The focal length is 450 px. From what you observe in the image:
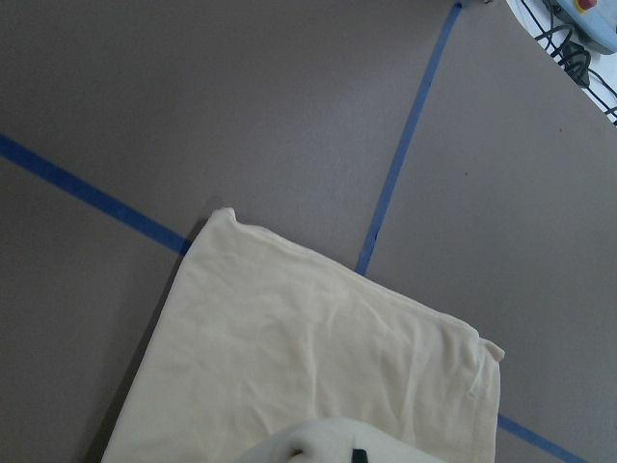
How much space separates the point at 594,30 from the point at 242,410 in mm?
815

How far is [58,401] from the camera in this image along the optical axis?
0.232 metres

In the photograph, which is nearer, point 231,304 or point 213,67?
point 231,304

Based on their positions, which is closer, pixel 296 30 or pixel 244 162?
pixel 244 162

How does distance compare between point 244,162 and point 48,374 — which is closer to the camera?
point 48,374

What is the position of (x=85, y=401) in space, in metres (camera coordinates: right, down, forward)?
(-0.119, 0.089, 0.238)

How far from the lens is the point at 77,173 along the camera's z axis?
256mm

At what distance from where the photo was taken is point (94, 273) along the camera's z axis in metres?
0.251

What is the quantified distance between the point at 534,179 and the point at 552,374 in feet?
0.641

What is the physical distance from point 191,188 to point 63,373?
0.127 metres

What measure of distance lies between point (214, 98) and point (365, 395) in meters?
0.233

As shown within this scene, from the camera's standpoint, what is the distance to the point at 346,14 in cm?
37.5

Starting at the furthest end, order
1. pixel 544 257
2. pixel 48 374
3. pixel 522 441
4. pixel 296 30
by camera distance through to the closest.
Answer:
pixel 544 257 → pixel 522 441 → pixel 296 30 → pixel 48 374

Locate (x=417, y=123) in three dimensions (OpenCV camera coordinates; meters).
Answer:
(0.096, -0.097, 0.396)

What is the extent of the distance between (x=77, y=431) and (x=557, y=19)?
0.856 m

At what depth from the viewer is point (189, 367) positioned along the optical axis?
10.32 inches

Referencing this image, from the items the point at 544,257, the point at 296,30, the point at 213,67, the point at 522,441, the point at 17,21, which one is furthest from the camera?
the point at 544,257

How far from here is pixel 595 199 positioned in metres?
0.516

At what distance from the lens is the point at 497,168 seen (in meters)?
0.440

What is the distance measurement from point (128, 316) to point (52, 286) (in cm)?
4.2

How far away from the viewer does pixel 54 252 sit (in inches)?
9.56

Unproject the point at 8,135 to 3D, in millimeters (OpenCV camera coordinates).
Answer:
(-163, -53, 242)

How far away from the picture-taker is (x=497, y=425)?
38.5 centimetres
